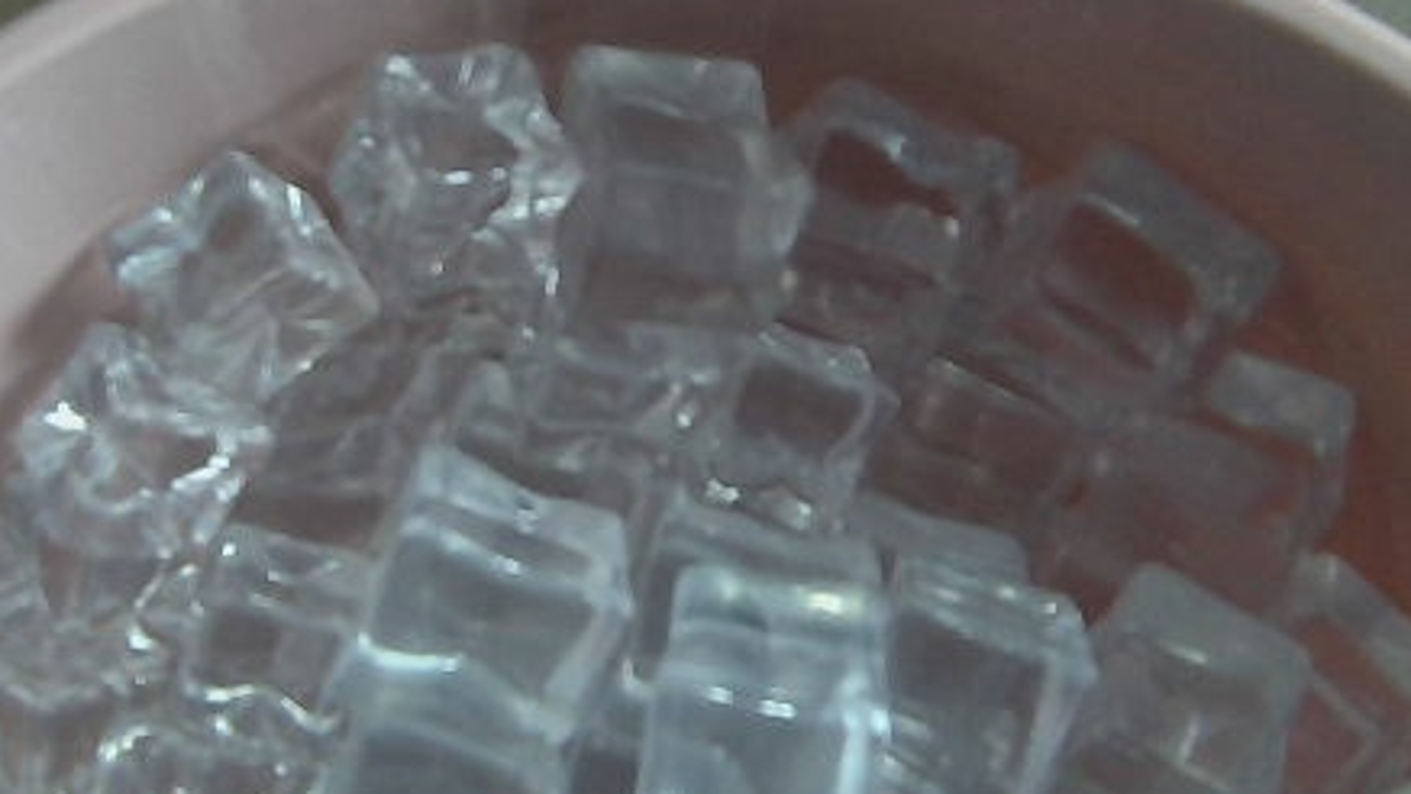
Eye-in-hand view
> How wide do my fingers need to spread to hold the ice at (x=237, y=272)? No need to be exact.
23 millimeters.
